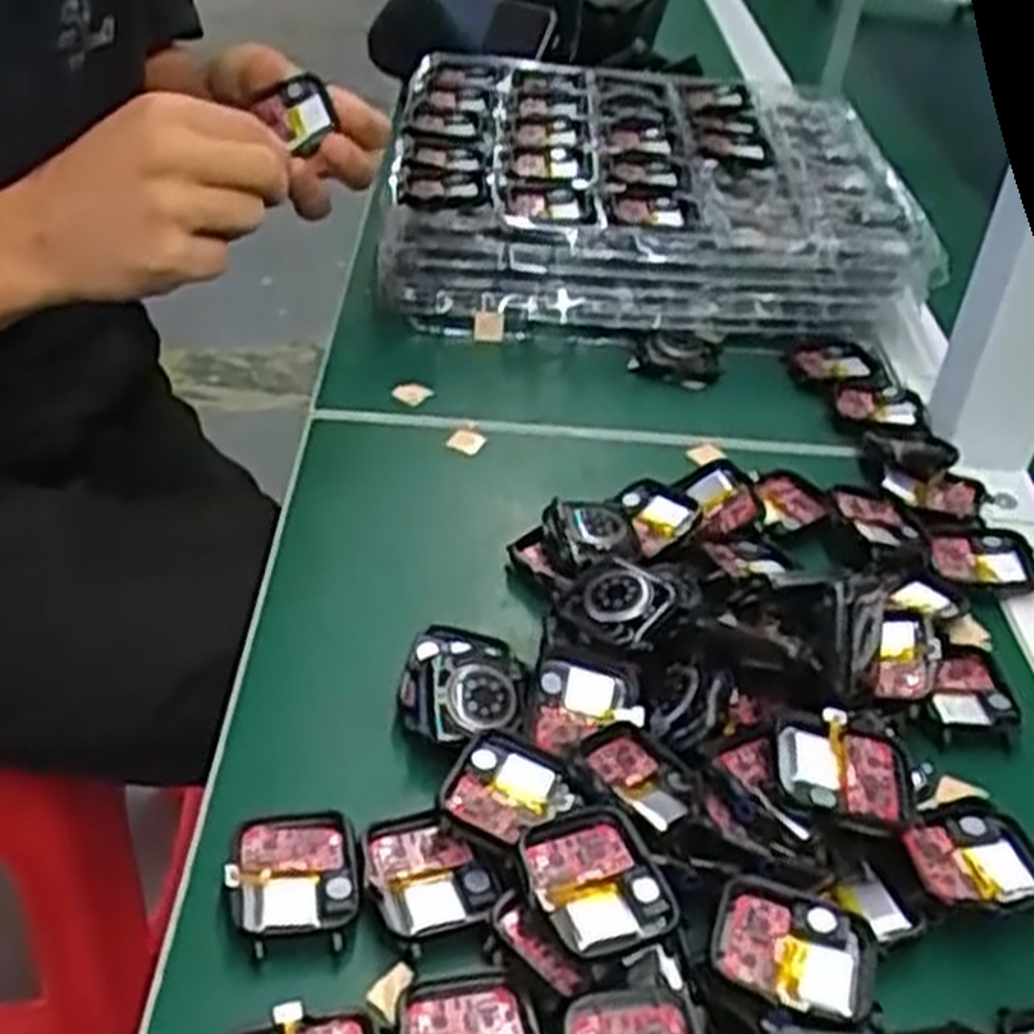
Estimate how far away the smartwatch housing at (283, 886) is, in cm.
36.2
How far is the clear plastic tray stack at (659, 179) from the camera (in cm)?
74.1
